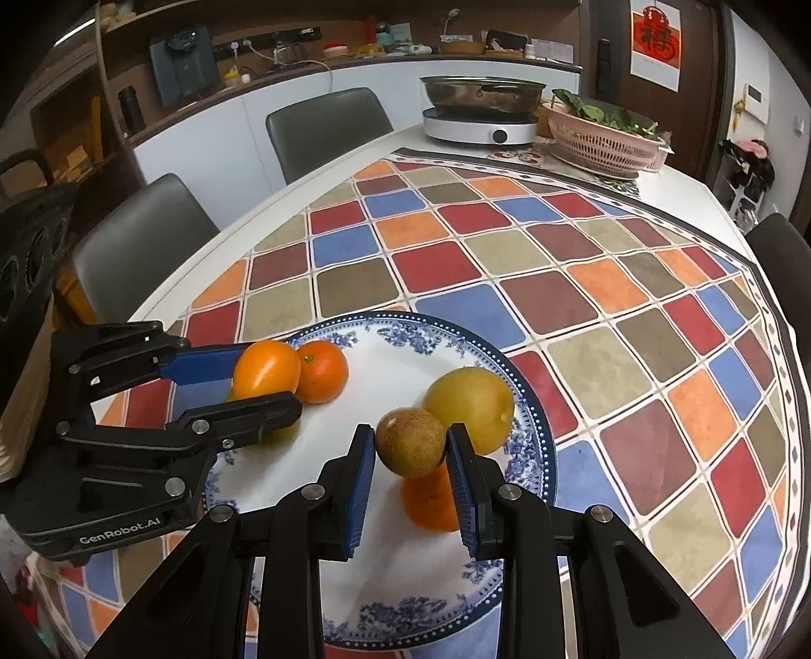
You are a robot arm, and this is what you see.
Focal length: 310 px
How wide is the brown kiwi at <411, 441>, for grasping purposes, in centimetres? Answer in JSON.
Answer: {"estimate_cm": 2.5}
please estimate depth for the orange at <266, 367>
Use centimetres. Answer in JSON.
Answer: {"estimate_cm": 12.7}
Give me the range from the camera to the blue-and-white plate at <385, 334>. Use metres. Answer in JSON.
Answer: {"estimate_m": 0.220}
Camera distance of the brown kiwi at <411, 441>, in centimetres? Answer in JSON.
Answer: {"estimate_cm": 10.3}
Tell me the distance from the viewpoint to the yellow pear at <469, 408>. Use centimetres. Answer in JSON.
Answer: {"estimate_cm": 14.2}
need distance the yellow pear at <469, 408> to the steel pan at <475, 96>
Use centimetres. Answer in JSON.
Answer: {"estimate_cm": 55.8}
